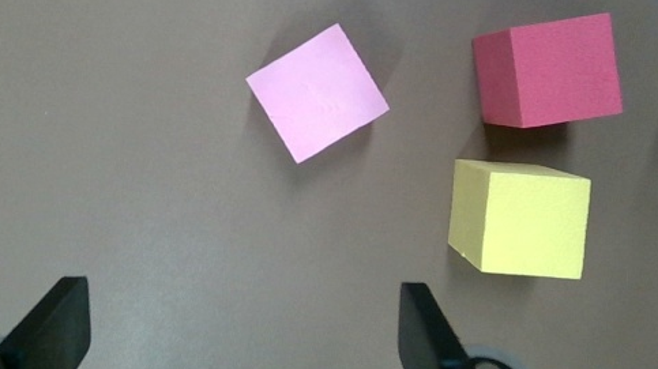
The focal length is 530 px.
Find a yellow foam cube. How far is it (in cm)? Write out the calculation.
Location: (521, 215)
Endpoints: (451, 214), (586, 225)
Span in pixels = √((586 - 451)² + (225 - 214)²) = 135 px
Actual span ≈ 8.1 cm
Depth = focal length · actual span / span in pixels = 530 · 8.1 / 135 = 31.8 cm
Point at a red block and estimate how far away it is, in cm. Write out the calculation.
Location: (551, 72)
Endpoints: (539, 23), (555, 123)
Span in pixels = √((555 - 539)² + (123 - 23)²) = 101 px
Actual span ≈ 5.9 cm
Depth = focal length · actual span / span in pixels = 530 · 5.9 / 101 = 31.0 cm
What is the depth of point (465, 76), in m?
0.37
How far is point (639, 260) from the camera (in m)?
0.37
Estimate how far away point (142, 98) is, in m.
0.37
